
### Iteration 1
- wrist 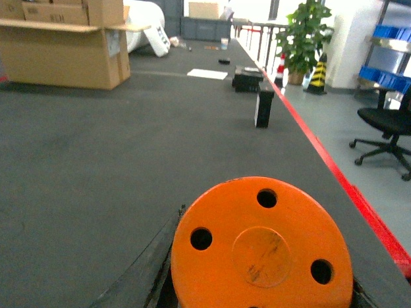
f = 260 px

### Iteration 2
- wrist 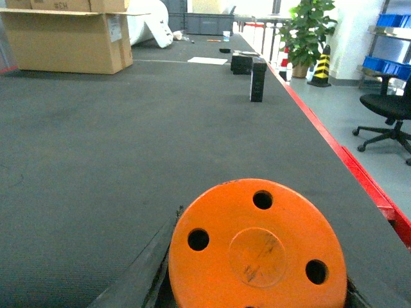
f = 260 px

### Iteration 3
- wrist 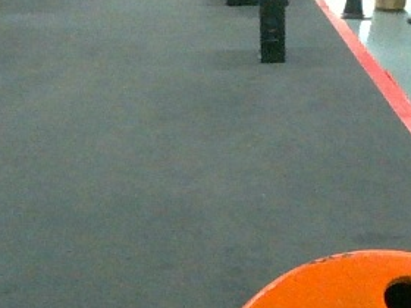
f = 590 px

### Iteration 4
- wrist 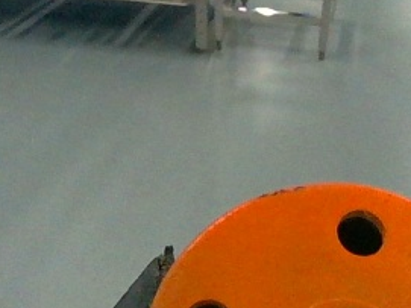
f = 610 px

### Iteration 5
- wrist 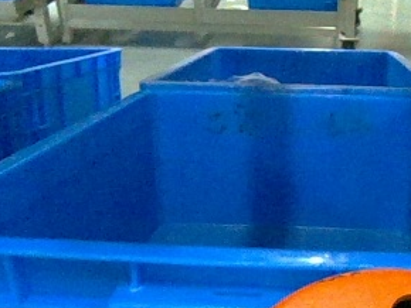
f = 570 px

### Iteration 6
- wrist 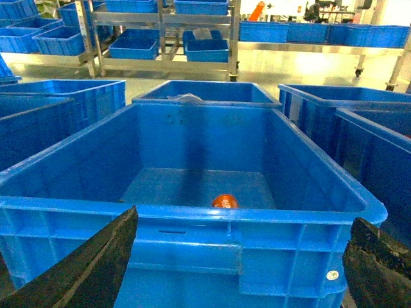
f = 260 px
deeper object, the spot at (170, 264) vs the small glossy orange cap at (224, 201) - the small glossy orange cap at (224, 201)
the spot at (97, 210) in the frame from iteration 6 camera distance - 17.9 cm
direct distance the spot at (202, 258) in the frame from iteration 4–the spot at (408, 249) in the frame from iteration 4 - 2.4 cm
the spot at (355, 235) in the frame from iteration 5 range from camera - 61.7 cm
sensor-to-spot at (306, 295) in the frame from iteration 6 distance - 21.1 cm
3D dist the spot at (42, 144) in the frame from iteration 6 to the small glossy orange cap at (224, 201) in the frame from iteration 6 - 37.9 cm
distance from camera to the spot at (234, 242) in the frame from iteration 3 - 50.6 cm
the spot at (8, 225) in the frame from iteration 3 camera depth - 54.4 cm
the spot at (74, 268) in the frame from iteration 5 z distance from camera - 24.2 cm
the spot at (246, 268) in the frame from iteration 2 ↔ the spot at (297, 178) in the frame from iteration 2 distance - 48.3 cm
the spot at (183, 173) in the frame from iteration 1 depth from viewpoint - 63.7 cm
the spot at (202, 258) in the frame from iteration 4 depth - 7.2 cm
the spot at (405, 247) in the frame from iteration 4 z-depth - 6.8 cm
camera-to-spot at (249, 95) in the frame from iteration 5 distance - 62.6 cm
